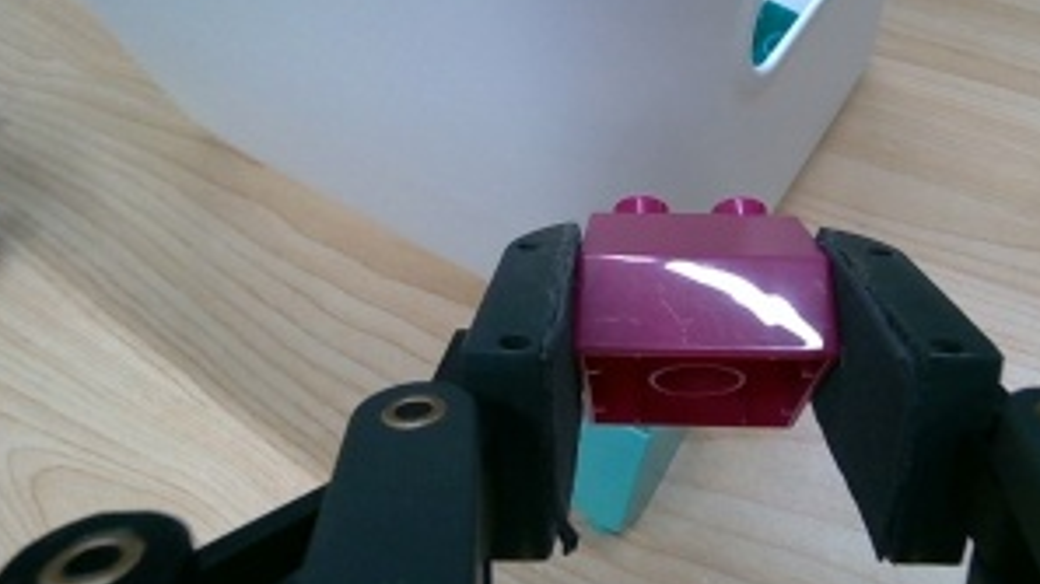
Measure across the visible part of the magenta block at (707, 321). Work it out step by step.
Actual size ≈ 3.0 cm
Opposite edges: (707, 215), (707, 424)
Size in pixels = 424 - 215 = 209 px
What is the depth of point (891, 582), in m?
0.192
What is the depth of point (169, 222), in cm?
29.4
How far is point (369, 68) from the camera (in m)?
0.161
